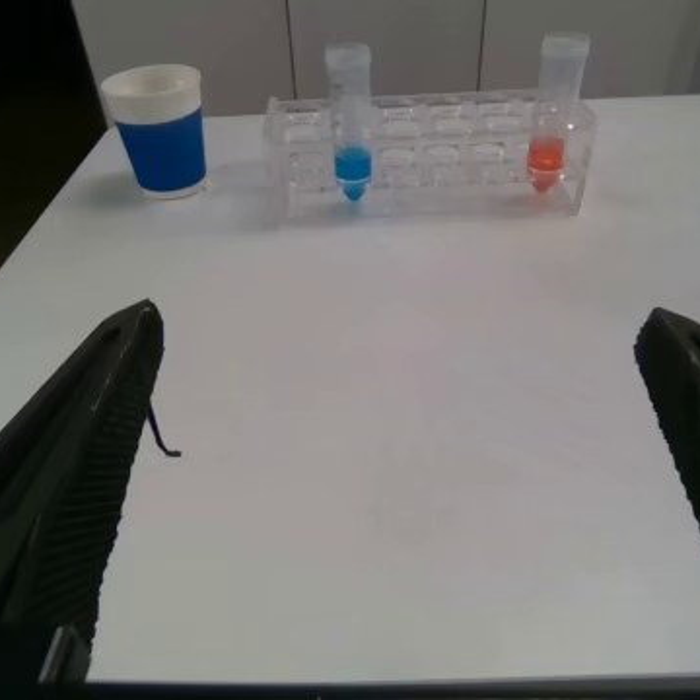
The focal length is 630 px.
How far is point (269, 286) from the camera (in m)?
0.431
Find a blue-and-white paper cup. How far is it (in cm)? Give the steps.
Position in the image: (150, 94)
Endpoints: (149, 67), (159, 197)
Apparent span = √((159 - 149)² + (197 - 67)²) = 130 px
Physical span ≈ 10.5 cm
Distance from the camera = focal length × physical span / apparent span = 630 × 10.5 / 130 = 50.9 cm
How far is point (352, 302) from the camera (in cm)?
41.2
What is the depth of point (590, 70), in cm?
116.7
